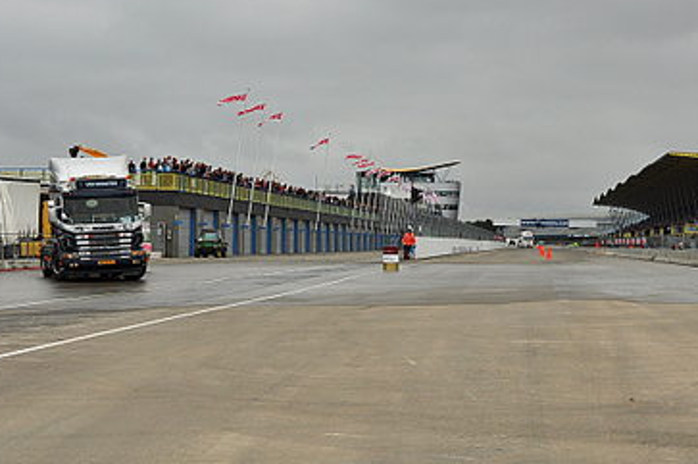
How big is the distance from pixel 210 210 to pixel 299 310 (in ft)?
193

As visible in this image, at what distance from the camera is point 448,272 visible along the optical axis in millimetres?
38076

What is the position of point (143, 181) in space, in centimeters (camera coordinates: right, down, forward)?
(-1405, -341, 6749)

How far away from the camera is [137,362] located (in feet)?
34.0

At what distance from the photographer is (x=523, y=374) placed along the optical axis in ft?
31.4

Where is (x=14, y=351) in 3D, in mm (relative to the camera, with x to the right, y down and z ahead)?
(-3850, 1373, 11373)

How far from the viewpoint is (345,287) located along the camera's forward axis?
26368 mm

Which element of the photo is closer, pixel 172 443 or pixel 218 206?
pixel 172 443

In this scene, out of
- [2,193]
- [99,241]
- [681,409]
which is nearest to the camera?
[681,409]

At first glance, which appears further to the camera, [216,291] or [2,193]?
[2,193]

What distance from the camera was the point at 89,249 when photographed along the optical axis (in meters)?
29.0

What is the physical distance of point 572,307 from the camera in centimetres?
1812

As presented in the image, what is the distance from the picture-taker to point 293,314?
16798mm

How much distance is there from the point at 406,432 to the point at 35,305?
45.6 ft

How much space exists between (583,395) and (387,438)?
2.44 metres

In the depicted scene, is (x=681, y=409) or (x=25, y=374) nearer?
(x=681, y=409)

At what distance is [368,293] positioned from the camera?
76.8 ft

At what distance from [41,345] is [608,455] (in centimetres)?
785

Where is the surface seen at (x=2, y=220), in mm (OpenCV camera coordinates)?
(-14960, -495, 42680)

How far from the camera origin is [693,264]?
172ft

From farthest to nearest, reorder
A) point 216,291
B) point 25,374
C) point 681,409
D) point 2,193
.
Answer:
point 2,193 → point 216,291 → point 25,374 → point 681,409

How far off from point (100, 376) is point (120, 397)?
4.16 feet

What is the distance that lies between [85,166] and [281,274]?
30.0ft
